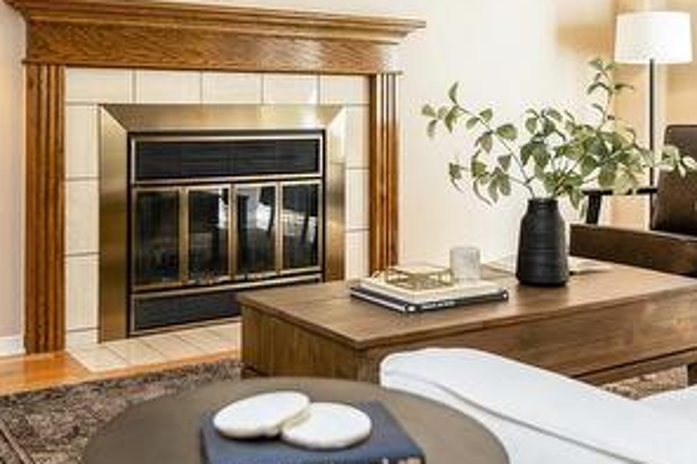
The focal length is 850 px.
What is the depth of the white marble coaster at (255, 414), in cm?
98.1
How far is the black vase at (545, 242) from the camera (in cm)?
247.5
